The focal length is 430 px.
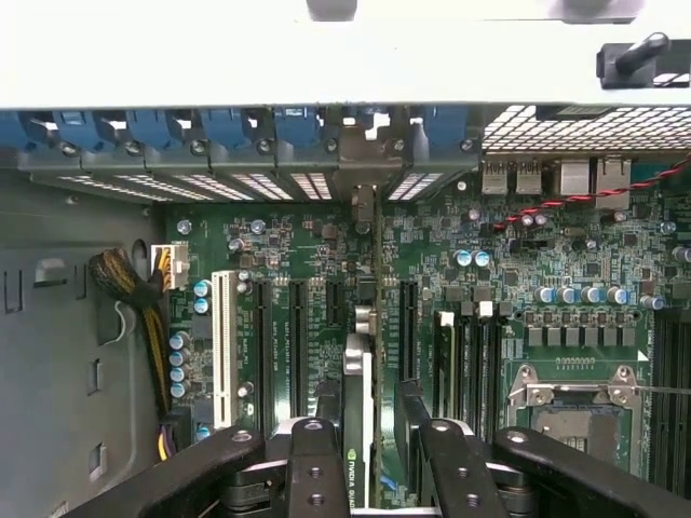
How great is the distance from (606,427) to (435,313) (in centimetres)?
11.7

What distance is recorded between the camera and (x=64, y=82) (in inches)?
3.46

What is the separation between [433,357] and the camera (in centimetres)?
23.9

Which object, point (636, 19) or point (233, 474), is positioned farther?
point (636, 19)

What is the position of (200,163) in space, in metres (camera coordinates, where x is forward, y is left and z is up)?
(0.130, 0.044, 0.031)

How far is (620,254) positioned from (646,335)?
48mm

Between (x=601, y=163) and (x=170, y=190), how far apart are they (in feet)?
0.67

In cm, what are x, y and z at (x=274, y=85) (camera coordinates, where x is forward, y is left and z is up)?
(8.7, 1.4, 3.7)

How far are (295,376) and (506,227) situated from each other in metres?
0.14

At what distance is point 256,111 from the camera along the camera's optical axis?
12.5 centimetres

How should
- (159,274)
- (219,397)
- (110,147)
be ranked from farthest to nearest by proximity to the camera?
(219,397) → (159,274) → (110,147)

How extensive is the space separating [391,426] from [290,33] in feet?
0.69

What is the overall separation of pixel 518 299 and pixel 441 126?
0.15 m

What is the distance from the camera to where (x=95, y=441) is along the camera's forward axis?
0.18 metres

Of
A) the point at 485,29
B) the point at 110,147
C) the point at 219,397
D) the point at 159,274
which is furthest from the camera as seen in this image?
the point at 219,397

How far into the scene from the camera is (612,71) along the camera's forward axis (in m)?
0.09

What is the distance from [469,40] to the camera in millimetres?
86

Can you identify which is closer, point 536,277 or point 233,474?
point 233,474

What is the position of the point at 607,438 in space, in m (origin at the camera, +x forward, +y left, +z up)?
(0.239, -0.150, -0.099)

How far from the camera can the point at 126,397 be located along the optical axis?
211 millimetres

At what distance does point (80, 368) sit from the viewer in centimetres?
17.5

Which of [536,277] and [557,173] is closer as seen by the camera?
[557,173]

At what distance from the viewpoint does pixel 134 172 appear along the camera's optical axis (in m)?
0.14
